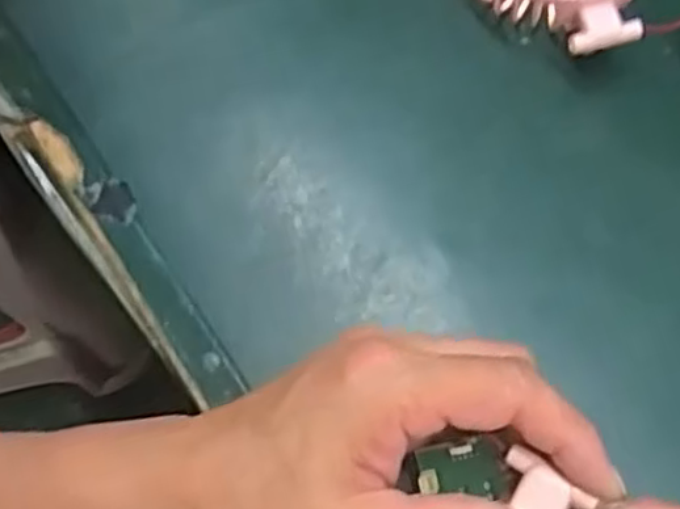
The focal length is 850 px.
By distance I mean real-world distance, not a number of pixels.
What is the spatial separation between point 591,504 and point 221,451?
0.349 ft

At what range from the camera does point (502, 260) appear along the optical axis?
320 mm

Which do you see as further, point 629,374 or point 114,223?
point 114,223

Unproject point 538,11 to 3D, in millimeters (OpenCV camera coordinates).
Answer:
(85, -105, 353)

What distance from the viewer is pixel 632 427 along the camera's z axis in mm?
304

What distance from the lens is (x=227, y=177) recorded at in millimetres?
344

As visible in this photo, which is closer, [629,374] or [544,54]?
[629,374]

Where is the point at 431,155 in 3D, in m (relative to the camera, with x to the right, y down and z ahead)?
(0.037, -0.040, 0.340)

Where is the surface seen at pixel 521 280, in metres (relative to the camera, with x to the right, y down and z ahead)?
(0.069, 0.010, 0.317)

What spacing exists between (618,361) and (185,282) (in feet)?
0.54

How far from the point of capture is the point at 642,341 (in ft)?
1.02

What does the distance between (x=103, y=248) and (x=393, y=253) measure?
11.3 centimetres

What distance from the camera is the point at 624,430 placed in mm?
304

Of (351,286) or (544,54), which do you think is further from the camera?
(544,54)

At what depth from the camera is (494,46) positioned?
0.36 metres

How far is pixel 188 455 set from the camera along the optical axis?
0.815ft

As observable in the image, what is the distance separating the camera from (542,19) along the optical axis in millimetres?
352

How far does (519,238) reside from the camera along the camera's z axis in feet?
1.06

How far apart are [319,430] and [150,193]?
0.496ft

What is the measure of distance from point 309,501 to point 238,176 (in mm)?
152
